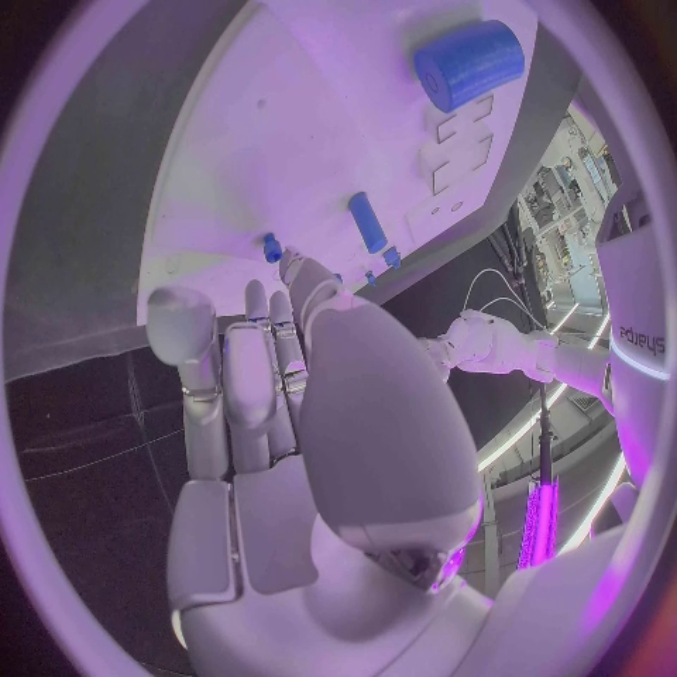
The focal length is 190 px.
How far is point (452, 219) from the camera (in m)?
0.27
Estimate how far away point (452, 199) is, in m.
0.20
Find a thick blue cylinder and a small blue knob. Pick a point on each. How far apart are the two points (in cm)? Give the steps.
Thick blue cylinder: at (373, 233), depth ≈ 12.8 cm
Small blue knob: at (271, 247), depth ≈ 13.1 cm
Gap across the image ≈ 7.5 cm
Depth gap = 13.1 - 12.8 = 0.3 cm
Straight-line distance = sqrt(gap across the image^2 + depth gap^2) = sqrt(7.5^2 + 0.3^2) = 7.5 cm
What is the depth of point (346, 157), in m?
0.11
